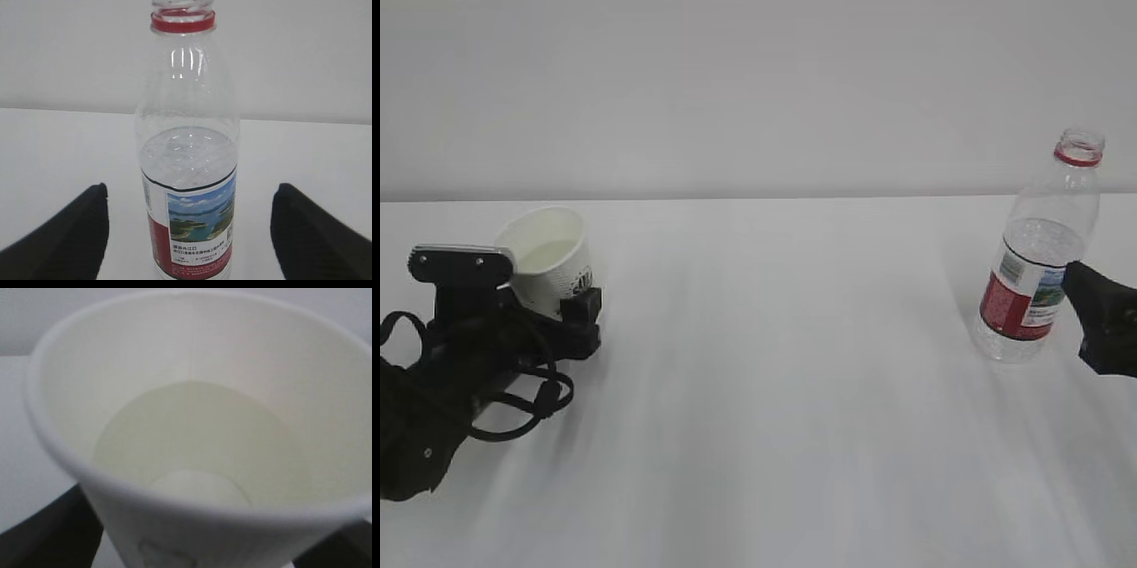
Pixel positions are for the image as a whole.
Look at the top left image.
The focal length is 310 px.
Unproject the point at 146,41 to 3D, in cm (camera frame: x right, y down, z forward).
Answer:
(-5.4, -13.5, 42.9)

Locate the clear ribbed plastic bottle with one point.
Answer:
(189, 168)

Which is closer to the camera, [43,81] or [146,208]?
[146,208]

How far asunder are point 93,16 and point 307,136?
333mm

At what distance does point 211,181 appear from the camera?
18.0 centimetres

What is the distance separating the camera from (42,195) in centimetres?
35.9

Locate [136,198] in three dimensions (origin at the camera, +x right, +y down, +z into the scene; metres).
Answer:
(-0.054, 0.064, 0.348)

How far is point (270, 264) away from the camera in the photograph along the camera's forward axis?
27.8 cm

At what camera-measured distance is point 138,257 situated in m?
0.289

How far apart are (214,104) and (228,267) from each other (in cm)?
27.3

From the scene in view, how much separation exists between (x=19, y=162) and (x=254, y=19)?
350 mm

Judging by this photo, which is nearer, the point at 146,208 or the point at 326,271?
the point at 326,271

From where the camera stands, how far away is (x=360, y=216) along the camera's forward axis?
1.037 feet

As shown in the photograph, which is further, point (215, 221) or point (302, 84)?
point (302, 84)

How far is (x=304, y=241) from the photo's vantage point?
0.091 meters

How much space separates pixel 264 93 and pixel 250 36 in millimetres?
87

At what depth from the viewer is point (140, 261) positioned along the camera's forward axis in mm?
286

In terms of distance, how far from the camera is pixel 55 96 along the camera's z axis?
509 millimetres
